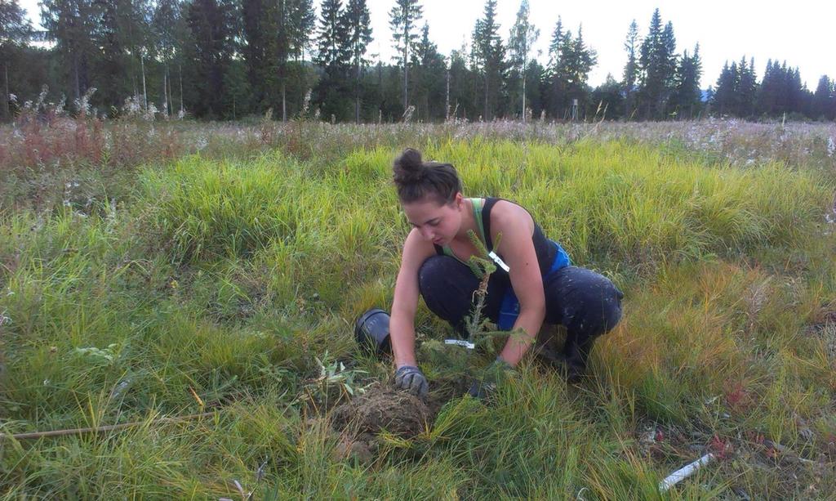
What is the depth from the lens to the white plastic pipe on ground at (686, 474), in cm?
172.3
